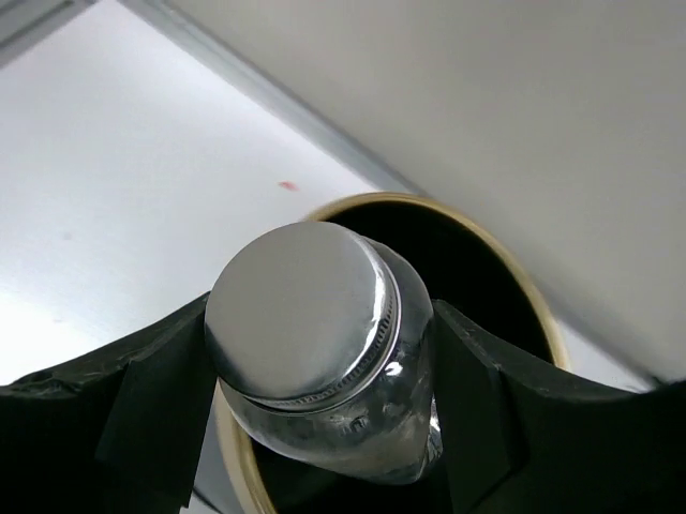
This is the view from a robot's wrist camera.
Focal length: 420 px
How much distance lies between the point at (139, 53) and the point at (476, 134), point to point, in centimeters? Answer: About 42.1 centimeters
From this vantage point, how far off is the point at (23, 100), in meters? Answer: About 0.423 meters
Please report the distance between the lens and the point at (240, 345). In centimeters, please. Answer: About 11.3 centimeters
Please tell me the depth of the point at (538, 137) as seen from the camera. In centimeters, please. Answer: About 48.8 centimeters
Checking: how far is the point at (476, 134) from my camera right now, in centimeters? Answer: About 52.1 centimeters
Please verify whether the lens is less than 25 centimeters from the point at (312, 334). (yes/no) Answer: Yes
